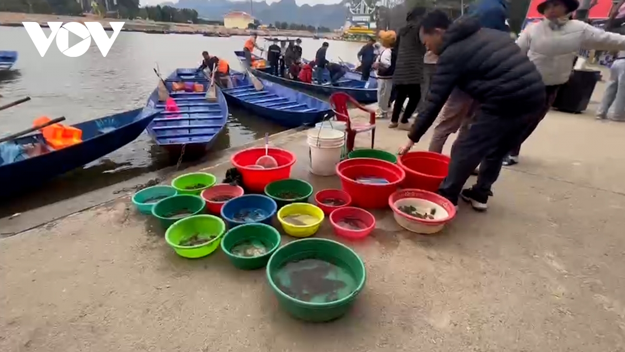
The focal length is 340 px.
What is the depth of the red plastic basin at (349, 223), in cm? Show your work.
Opposite edges: (329, 221), (375, 221)
Physical size ≈ 37.5 cm
Size in the image = 375 - 329 = 46 px
Depth = focal length × physical size / size in the image = 340 × 37.5 / 46 = 277.2 cm
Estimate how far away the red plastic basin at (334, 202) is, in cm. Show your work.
Opposite edges: (317, 206), (346, 192)
Physical size ≈ 29.0 cm
Size in the image = √((346 - 317)² + (206 - 192)²) = 32 px
Depth = focal length × physical size / size in the image = 340 × 29.0 / 32 = 308.1 cm
